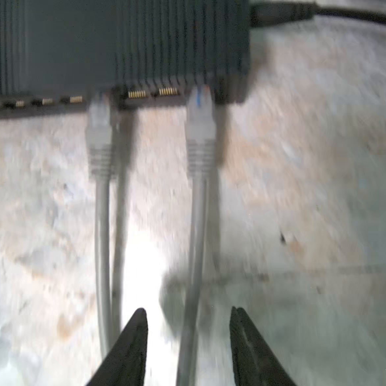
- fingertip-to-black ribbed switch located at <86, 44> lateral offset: Left: 39 millimetres.
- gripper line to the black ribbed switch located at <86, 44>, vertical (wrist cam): Up: 97 millimetres.
